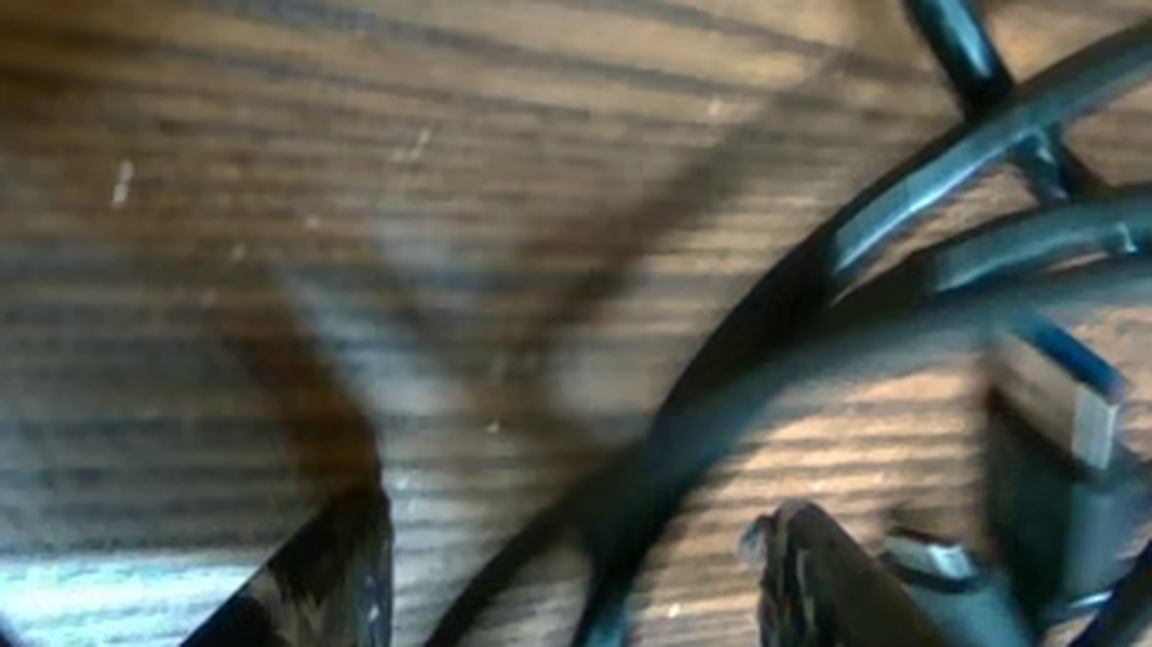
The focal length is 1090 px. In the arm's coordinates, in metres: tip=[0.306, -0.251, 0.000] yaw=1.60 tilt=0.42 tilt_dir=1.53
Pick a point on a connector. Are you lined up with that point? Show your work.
Connector: at (1063, 474)
Going straight down, the gripper lands at: (543, 480)
Error right in the image: about 0.065 m
Error up in the image: about -0.020 m
Image right, in the arm's axes = (cos(yaw), sin(yaw)) = (cos(1.60), sin(1.60)) = (-0.029, 1.000)
Image up, in the arm's axes = (-sin(yaw), cos(yaw)) = (-1.000, -0.029)
Move = error right * image right + error up * image up = 0.065 * (-0.029, 1.000) + (-0.020) * (-1.000, -0.029) = (0.018, 0.066) m
New position = tip + move = (0.306, -0.251) + (0.018, 0.066) = (0.324, -0.185) m
Distance to move = sqrt(0.018^2 + 0.066^2) = 0.068 m
Lined up (within 0.02 m)? 0.068 >= 0.02, so no
